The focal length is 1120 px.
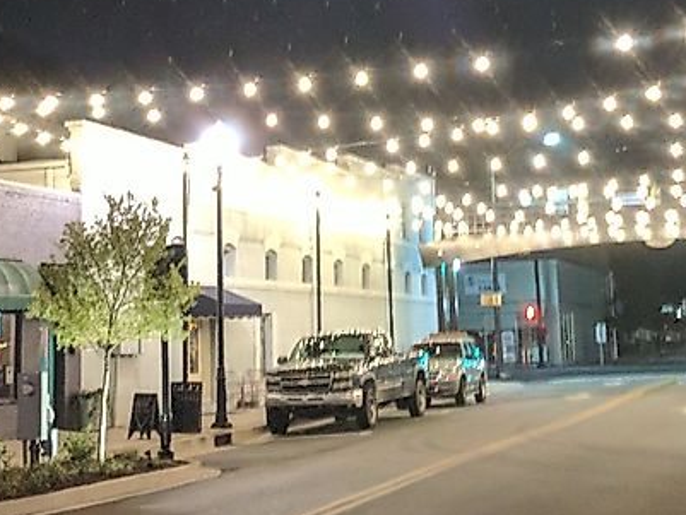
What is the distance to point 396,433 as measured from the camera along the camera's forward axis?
23.1 meters

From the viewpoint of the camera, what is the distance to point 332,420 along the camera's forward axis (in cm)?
2795

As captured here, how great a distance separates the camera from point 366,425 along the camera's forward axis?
81.6 feet

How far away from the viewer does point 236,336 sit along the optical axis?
32.3 m

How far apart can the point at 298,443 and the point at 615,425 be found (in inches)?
257

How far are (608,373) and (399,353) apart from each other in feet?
91.4

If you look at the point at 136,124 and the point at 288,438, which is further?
the point at 136,124

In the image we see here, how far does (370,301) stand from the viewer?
42.0m

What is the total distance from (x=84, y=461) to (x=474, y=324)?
54.4 metres

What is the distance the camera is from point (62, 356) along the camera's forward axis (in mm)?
23730

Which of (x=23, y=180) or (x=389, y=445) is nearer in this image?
(x=389, y=445)

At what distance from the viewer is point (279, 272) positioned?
34.5m

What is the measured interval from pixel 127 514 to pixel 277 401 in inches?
455

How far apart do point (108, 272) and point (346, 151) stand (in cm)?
2347

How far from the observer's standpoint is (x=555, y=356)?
71.5 meters

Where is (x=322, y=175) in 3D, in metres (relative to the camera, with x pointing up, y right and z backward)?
(2.78, -0.71, -37.84)

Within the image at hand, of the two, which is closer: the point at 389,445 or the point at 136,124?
the point at 389,445

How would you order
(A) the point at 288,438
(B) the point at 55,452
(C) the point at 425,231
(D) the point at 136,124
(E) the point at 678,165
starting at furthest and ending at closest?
(C) the point at 425,231, (E) the point at 678,165, (D) the point at 136,124, (A) the point at 288,438, (B) the point at 55,452

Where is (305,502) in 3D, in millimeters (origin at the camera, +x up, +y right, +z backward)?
(-2841, -440, -12942)

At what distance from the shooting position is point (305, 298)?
118ft

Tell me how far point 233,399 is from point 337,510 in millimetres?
19700

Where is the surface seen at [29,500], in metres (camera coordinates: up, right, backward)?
(-3.00, -3.86, -13.67)

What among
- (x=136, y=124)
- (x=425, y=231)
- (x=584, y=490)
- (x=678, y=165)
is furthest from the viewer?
(x=425, y=231)
